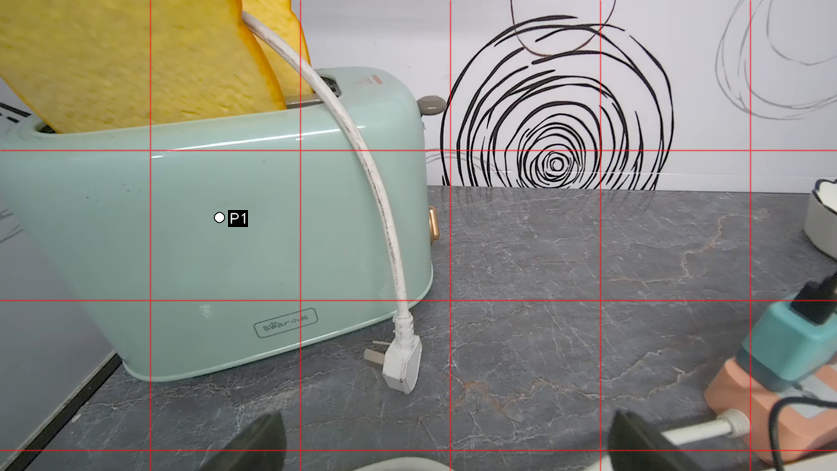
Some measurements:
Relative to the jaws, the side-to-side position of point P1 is 12.0 centimetres to the left.
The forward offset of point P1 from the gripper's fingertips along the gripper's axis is 10.8 centimetres.
